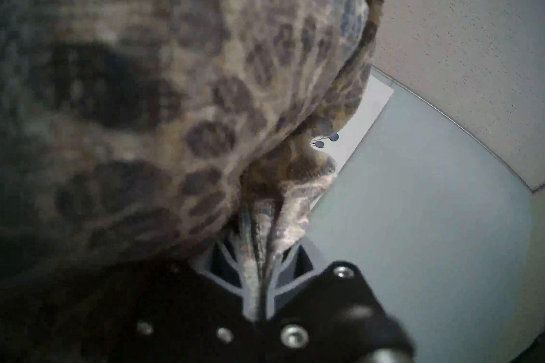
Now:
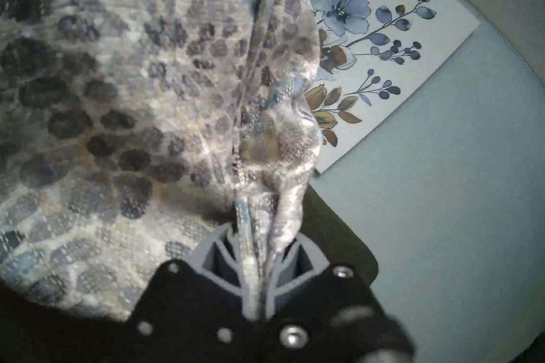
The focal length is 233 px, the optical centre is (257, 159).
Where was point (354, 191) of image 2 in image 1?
hidden
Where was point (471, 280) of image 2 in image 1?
[437, 349]
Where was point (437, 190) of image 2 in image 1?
[380, 271]
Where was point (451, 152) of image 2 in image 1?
[387, 227]
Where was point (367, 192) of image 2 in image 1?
hidden
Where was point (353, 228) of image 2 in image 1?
hidden
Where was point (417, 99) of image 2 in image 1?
[342, 180]
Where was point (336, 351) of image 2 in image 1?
on the gripper
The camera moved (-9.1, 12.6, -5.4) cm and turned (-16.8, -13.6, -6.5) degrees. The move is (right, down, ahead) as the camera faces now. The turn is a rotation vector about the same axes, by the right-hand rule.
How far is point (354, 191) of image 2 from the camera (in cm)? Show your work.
In image 1: hidden, so can't triangulate
Depth by eye ≈ 89.1 cm
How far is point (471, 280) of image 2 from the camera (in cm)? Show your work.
In image 1: (437, 349)
Lens distortion: too large to triangulate
Depth by eye ≈ 77.1 cm
